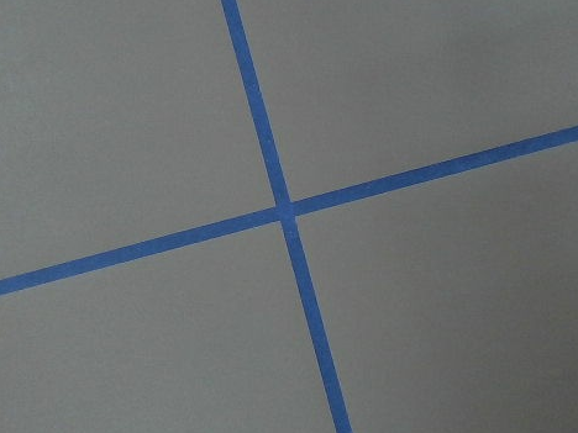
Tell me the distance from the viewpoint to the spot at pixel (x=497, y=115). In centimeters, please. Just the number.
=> 38.3
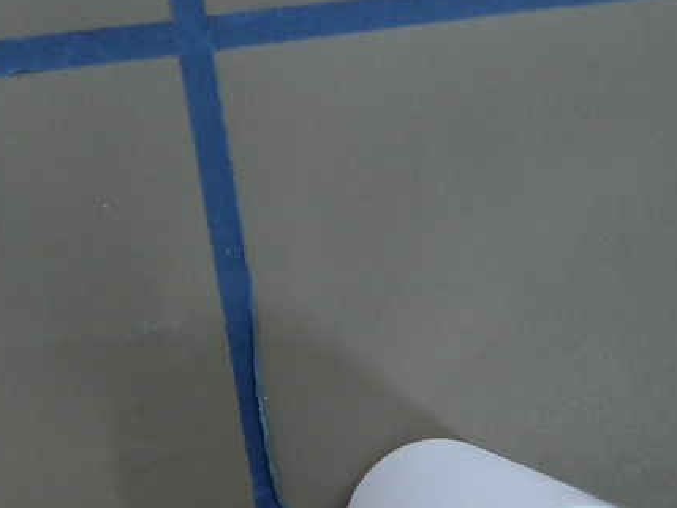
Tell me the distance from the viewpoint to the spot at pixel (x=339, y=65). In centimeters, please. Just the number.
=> 22.3
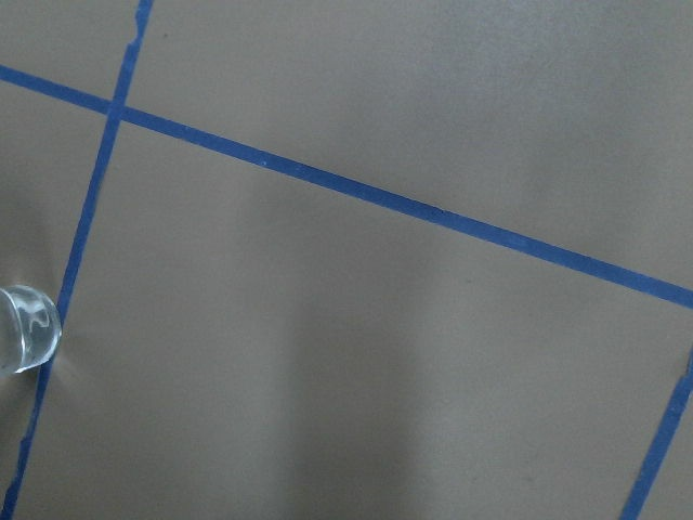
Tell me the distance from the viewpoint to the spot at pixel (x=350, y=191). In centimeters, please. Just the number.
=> 32.2
